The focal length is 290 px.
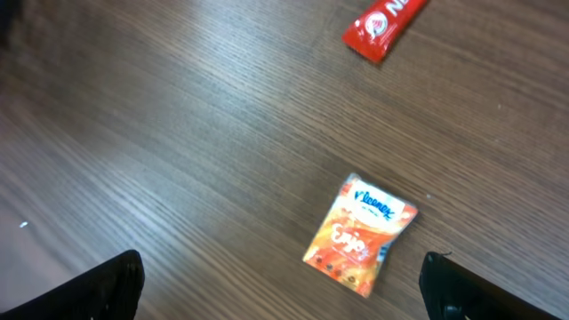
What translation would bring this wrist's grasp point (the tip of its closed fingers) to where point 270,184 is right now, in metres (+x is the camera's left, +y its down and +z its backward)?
(0.009, -0.014, -0.148)

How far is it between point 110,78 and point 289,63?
17.6cm

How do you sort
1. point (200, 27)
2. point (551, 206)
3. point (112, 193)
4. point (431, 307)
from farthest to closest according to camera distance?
point (112, 193) → point (200, 27) → point (551, 206) → point (431, 307)

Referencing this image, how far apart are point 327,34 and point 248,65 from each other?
2.73 inches

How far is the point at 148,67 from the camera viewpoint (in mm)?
266

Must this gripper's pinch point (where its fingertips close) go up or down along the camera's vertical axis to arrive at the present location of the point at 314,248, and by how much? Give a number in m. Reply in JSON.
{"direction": "down", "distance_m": 0.029}

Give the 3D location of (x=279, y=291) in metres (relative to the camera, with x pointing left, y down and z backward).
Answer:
(0.002, 0.111, -0.243)

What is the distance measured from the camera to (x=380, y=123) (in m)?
0.221

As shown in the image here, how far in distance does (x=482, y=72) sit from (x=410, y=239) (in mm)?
132

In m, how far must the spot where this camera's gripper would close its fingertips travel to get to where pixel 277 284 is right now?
0.165

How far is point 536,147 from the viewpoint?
0.198m

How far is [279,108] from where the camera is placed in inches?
9.41

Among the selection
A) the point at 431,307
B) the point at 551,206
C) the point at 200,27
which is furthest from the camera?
the point at 200,27

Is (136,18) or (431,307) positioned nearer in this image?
(431,307)

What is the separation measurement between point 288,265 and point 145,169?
6.23 inches

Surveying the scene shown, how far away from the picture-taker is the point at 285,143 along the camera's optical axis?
23.9 centimetres

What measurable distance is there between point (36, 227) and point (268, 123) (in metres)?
0.278

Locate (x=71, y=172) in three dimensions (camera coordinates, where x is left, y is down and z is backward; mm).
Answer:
(213, 14, -290)

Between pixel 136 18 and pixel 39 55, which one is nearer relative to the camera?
pixel 136 18

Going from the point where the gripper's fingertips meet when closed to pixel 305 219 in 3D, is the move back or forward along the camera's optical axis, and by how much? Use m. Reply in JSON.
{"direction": "forward", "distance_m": 0.142}

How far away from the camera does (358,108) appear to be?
225 mm

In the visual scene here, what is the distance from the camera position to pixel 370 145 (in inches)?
8.80

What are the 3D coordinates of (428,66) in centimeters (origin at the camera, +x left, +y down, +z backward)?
(-10.9, -6.9, -21.2)

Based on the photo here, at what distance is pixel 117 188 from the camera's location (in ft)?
0.911

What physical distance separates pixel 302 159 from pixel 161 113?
0.138m

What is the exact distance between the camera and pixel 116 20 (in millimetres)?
273

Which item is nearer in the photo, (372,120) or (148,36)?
(372,120)
